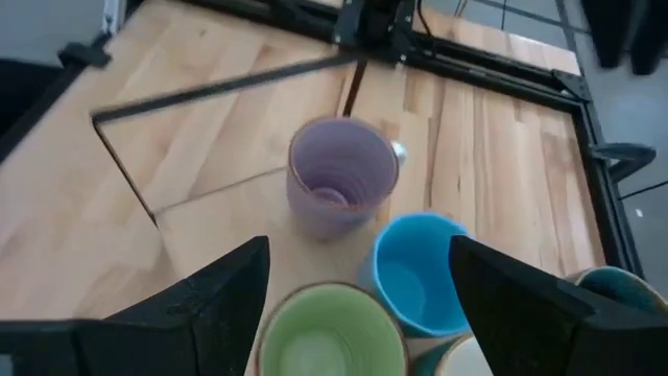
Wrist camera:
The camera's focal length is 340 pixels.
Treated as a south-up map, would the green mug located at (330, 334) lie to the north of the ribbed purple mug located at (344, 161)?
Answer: yes
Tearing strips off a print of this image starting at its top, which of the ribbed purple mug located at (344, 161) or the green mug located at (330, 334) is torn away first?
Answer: the ribbed purple mug
